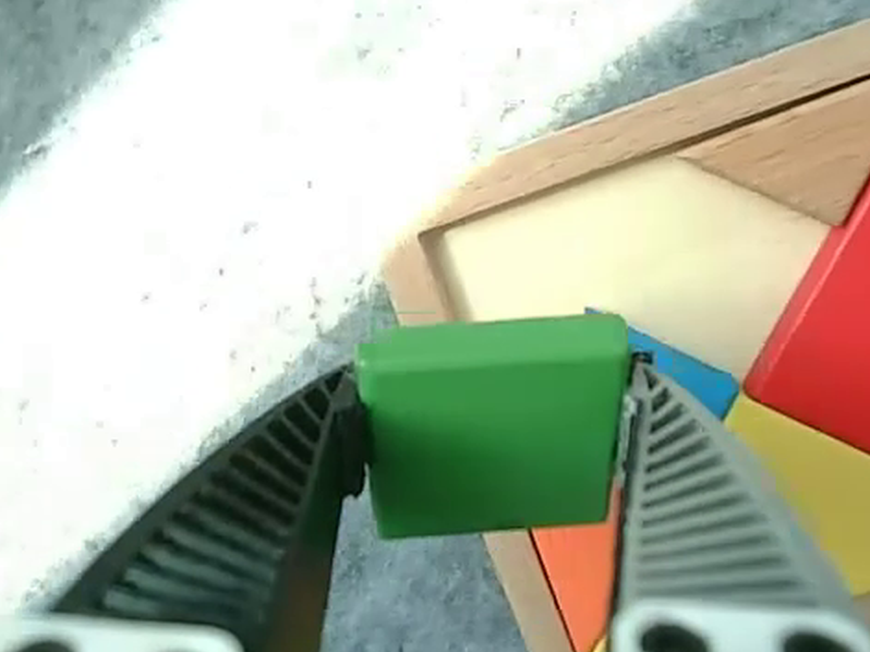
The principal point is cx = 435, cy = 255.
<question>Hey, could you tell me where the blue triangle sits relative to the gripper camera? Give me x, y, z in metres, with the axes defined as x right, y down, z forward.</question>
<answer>(0.056, 0.026, 0.168)</answer>
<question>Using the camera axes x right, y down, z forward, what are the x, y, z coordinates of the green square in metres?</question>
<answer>(0.009, 0.024, 0.127)</answer>
